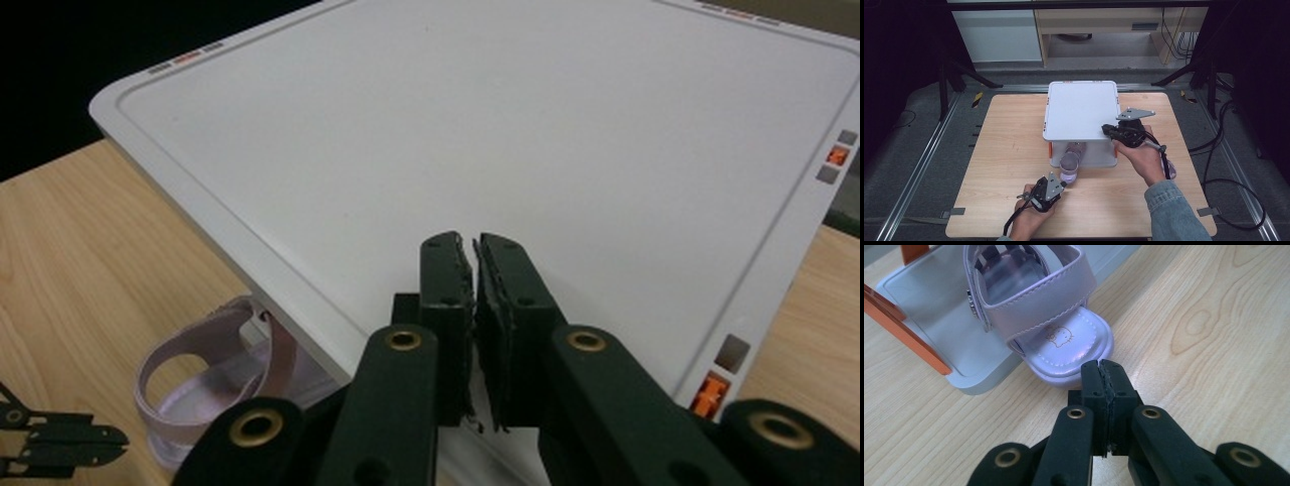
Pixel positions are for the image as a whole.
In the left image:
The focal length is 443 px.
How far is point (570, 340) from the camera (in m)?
0.067
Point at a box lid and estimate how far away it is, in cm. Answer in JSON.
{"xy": [526, 152], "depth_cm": 15.2}
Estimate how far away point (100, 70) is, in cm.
65.5
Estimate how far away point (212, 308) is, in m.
0.314
